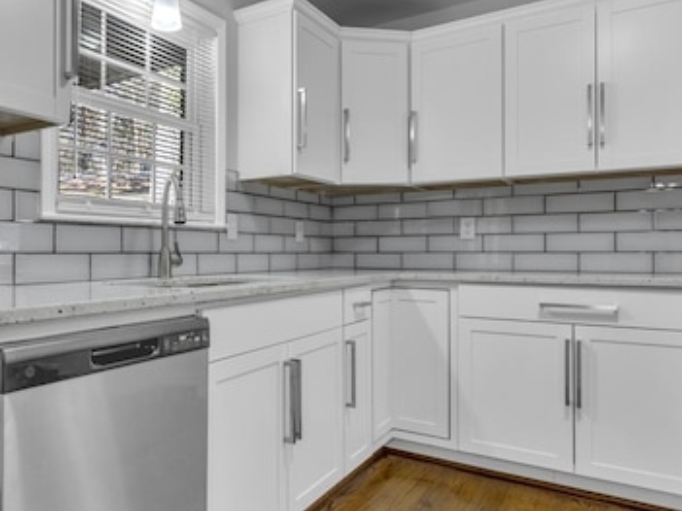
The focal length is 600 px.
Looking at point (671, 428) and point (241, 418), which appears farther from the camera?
point (671, 428)

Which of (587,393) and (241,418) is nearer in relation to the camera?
(241,418)

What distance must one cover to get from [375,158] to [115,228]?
1560mm

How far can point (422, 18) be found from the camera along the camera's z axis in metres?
3.64

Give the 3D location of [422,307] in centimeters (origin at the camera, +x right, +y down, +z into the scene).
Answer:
(37, 25, 296)

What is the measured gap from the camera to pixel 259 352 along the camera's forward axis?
1.88 metres

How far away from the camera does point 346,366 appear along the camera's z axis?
2.52m

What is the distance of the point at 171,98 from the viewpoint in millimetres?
2486

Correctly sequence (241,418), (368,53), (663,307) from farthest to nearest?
(368,53)
(663,307)
(241,418)

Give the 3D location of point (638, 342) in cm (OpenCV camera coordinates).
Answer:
(114, 34, 262)

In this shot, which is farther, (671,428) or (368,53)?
(368,53)

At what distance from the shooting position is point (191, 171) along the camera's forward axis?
260cm

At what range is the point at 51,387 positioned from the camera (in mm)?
1109

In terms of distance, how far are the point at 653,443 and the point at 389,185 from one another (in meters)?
1.60

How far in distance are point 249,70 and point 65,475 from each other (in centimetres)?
214

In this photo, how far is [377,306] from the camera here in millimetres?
2864

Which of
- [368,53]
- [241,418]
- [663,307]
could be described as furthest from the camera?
[368,53]

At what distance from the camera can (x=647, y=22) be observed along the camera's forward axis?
9.18ft

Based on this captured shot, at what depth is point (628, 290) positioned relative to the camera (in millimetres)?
2629

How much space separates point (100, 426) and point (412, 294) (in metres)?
1.96

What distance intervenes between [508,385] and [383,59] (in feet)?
5.68

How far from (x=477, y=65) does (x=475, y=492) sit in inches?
78.3

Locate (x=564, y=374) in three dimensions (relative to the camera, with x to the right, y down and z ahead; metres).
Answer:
(0.90, 0.49, 2.72)
